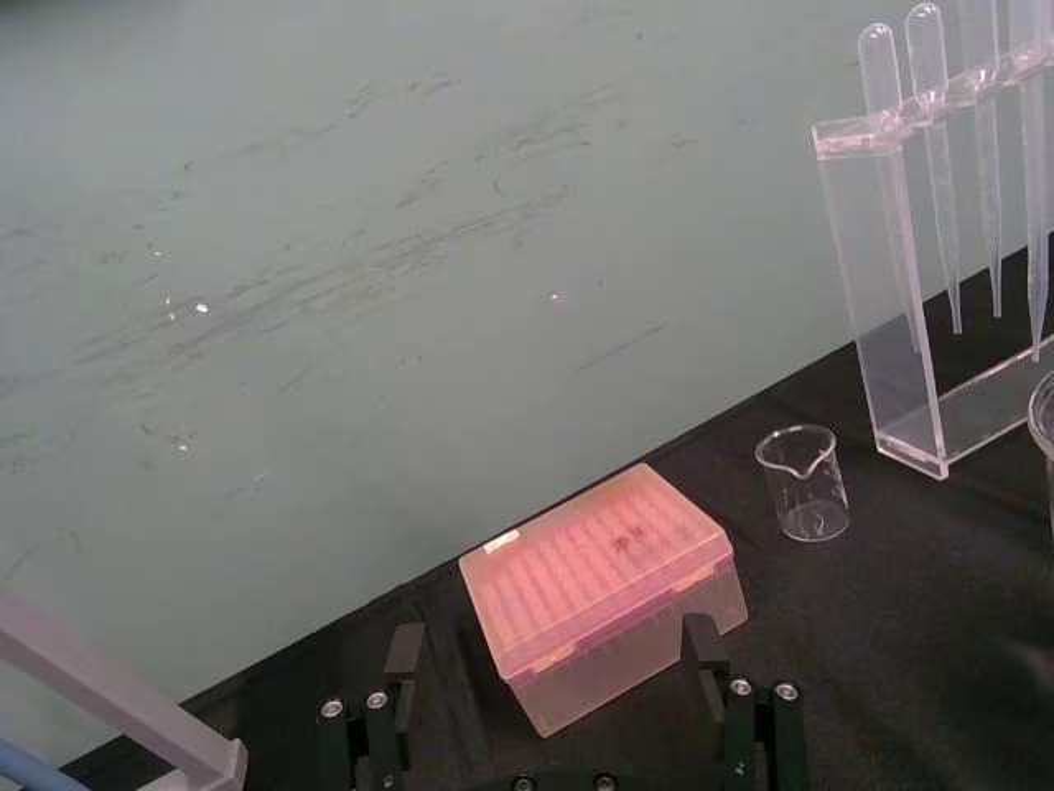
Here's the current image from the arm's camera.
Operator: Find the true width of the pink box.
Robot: 0.116 m
